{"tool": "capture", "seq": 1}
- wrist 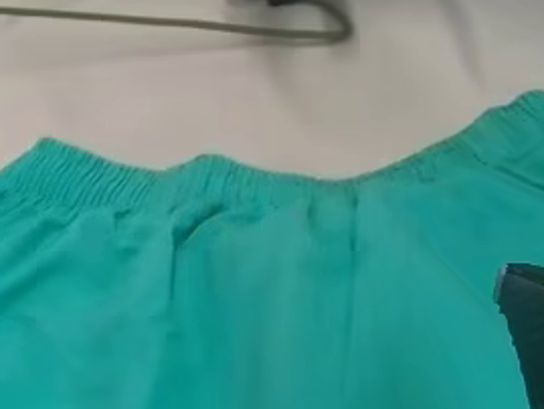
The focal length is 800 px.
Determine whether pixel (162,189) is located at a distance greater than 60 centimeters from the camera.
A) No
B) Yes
A) No
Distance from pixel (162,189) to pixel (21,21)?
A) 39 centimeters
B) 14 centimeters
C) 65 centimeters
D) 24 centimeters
D) 24 centimeters
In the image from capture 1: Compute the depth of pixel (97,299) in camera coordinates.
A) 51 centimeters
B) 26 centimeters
B) 26 centimeters
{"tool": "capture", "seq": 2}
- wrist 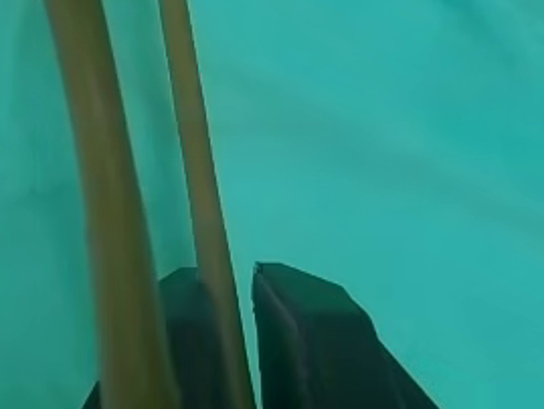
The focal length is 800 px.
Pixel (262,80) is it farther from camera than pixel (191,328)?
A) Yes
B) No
A) Yes
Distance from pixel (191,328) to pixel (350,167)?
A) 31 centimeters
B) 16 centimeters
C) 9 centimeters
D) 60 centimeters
C) 9 centimeters
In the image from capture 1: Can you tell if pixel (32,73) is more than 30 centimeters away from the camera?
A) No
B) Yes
B) Yes
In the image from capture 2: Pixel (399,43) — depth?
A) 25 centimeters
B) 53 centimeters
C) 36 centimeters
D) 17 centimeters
D) 17 centimeters
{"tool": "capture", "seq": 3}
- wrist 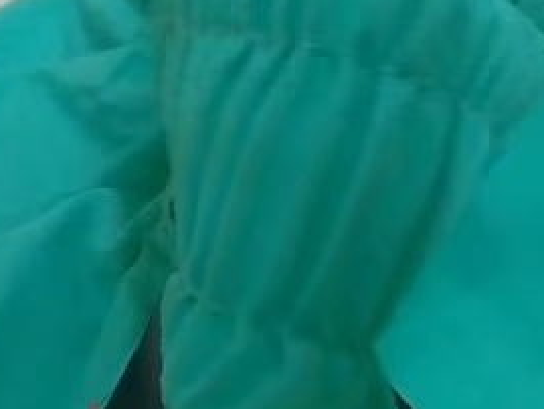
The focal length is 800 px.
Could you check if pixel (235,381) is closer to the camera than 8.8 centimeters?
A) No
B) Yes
B) Yes
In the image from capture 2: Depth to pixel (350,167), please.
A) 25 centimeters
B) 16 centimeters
B) 16 centimeters
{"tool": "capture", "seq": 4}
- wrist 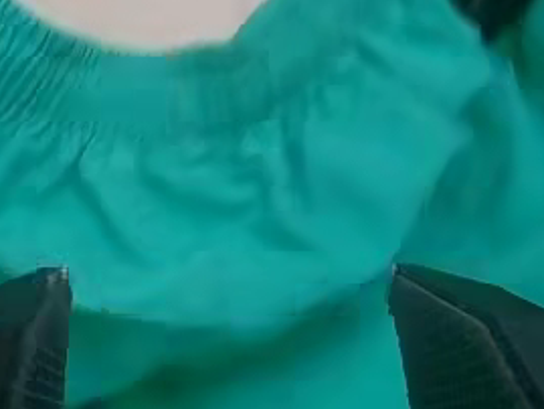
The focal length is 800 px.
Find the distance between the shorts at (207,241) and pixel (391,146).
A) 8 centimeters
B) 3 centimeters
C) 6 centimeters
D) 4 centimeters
C) 6 centimeters
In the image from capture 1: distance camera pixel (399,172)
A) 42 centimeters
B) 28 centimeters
B) 28 centimeters
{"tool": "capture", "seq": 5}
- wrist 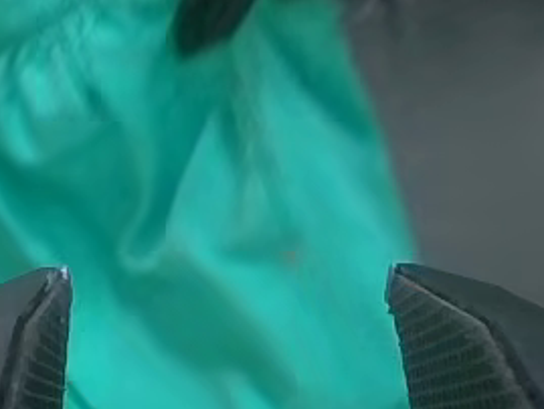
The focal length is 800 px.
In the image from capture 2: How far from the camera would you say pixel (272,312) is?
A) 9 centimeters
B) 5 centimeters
A) 9 centimeters
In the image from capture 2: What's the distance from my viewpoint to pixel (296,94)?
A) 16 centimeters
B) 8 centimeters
A) 16 centimeters
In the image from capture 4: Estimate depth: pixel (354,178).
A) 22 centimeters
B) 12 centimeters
A) 22 centimeters
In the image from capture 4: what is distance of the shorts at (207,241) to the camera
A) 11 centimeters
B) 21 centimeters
B) 21 centimeters
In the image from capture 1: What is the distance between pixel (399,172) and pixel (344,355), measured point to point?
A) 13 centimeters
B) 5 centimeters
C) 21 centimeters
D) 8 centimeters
D) 8 centimeters
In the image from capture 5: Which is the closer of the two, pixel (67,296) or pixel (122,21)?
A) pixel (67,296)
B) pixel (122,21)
A) pixel (67,296)
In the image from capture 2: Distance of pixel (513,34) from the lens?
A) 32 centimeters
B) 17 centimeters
B) 17 centimeters
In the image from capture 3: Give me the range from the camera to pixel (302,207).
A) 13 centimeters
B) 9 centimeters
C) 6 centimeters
C) 6 centimeters
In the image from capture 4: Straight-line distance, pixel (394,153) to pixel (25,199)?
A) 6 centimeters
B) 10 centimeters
B) 10 centimeters
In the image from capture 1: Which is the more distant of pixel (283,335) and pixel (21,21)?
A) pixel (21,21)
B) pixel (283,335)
A) pixel (21,21)
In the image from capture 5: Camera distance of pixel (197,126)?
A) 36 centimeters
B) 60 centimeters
A) 36 centimeters
